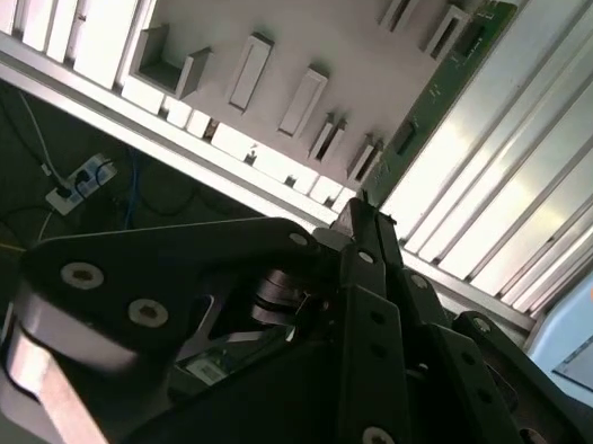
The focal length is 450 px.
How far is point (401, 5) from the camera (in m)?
0.31
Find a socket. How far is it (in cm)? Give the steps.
Position in the image: (63, 205)
Edge pixels: (72, 173), (90, 194)
Span in the image = sqrt((90 - 72)^2 + (194 - 173)^2) = 28 px
Physical span ≈ 7.5 cm
Depth = focal length * physical span / span in the image = 450 * 7.5 / 28 = 120.5 cm
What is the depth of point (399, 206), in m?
0.41
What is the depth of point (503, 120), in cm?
36.3
